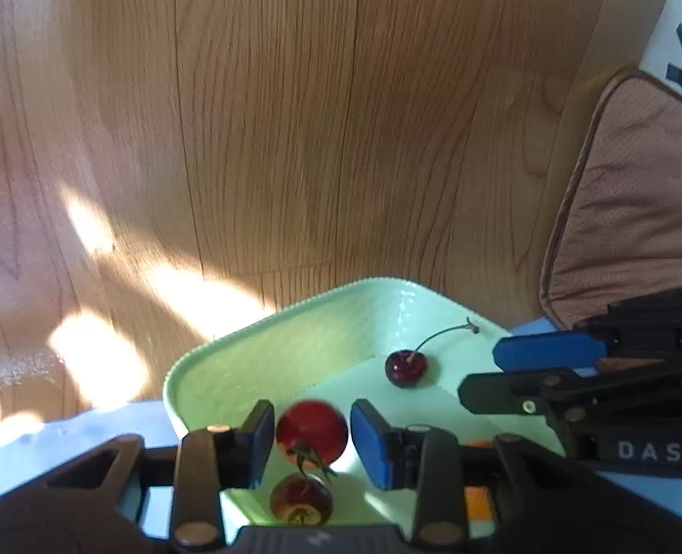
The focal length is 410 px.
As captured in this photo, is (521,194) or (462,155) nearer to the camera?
(462,155)

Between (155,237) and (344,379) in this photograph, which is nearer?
(155,237)

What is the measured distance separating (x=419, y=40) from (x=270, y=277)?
17.7cm

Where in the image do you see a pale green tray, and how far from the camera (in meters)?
(220, 346), 0.210 meters

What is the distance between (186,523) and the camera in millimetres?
56

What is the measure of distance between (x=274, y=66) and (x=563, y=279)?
0.994 ft

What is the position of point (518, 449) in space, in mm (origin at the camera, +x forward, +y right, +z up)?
(88, 44, -41)

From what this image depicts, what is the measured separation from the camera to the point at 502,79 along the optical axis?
9.19 inches

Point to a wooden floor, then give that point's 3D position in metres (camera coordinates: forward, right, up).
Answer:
(253, 126), at (0.209, -0.046, 0.081)

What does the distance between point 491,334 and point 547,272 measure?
0.156 meters

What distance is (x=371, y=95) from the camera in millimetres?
217

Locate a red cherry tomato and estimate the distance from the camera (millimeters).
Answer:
[312,429], 138 millimeters

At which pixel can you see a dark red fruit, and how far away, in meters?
(300,499), 0.161 meters

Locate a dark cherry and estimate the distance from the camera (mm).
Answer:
(406, 368), 239 mm

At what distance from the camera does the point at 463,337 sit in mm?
243

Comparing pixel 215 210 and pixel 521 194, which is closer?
pixel 215 210

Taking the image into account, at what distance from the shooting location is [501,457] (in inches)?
3.44

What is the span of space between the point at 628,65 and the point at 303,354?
1.149ft

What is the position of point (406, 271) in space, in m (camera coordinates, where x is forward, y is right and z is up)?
(0.306, 0.049, 0.004)

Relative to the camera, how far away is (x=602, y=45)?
0.230m

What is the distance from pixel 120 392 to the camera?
0.768 feet

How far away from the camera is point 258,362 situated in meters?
0.225

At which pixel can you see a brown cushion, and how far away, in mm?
(637, 199), 324 mm
